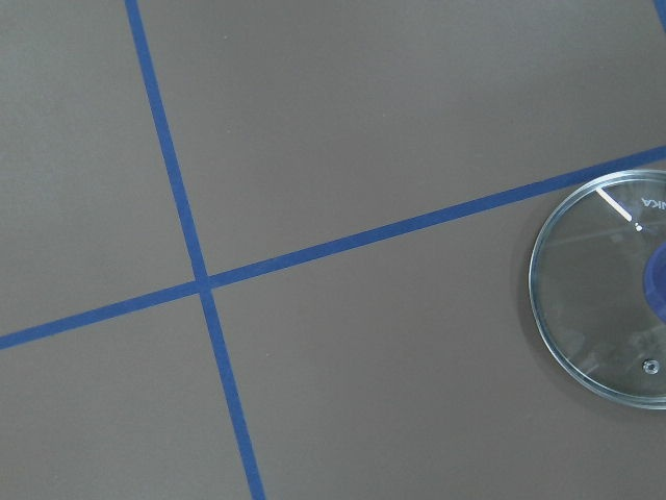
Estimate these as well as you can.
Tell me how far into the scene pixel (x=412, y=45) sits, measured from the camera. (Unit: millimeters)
It's about 381 mm away.

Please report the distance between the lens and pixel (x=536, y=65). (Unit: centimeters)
It's about 37.5 cm away.

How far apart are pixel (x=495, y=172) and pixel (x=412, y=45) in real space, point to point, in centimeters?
12.0 cm

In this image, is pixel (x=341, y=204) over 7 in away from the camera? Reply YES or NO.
YES

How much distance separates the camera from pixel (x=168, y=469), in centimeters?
36.3 cm or so.

